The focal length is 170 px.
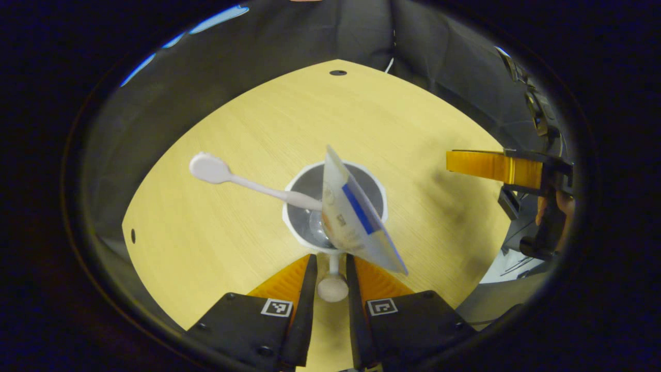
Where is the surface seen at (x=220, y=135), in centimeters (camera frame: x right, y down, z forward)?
(-27.8, -15.5, 33.0)

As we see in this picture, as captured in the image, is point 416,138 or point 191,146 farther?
point 191,146

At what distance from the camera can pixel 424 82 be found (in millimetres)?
552

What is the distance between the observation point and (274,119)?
0.329m

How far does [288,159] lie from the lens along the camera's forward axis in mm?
276

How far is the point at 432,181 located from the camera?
0.236 metres

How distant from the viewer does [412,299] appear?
2.30 inches

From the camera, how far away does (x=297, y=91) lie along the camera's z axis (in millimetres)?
374

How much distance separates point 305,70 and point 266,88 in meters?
0.169

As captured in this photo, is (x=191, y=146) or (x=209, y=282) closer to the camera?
(x=209, y=282)

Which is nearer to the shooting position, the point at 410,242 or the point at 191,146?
the point at 410,242

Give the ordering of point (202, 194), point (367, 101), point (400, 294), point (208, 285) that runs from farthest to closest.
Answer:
1. point (367, 101)
2. point (202, 194)
3. point (208, 285)
4. point (400, 294)

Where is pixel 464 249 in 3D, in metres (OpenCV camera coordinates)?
(0.224, 0.114, 0.189)

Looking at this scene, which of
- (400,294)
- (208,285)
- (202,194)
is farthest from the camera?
(202,194)

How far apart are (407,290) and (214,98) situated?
1.976 feet

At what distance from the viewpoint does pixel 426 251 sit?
0.654ft

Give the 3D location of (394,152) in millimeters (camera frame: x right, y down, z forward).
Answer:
(109, -70, 258)

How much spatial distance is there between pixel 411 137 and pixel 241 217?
0.336 metres

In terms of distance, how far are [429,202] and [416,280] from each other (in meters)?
0.138

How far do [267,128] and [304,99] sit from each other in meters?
0.131

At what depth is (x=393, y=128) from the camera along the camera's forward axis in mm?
279

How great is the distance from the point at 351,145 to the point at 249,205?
202 mm

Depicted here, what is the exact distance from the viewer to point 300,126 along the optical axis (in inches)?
12.14
